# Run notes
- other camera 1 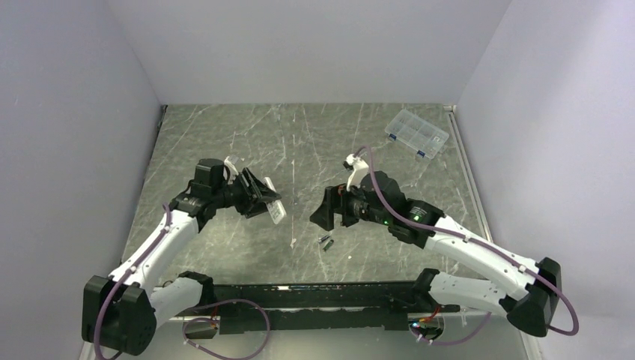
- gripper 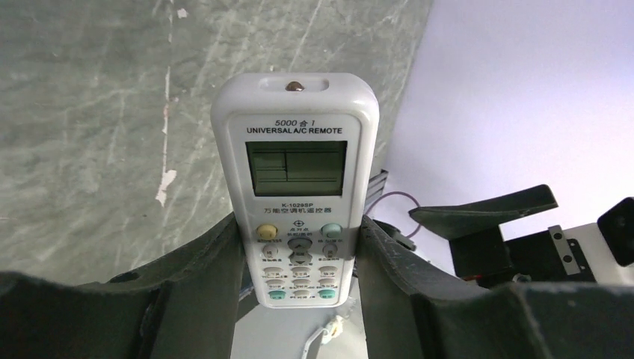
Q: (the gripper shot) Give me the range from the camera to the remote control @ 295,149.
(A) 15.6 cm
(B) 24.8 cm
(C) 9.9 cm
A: (C)
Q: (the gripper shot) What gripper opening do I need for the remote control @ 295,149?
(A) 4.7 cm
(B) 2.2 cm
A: (A)
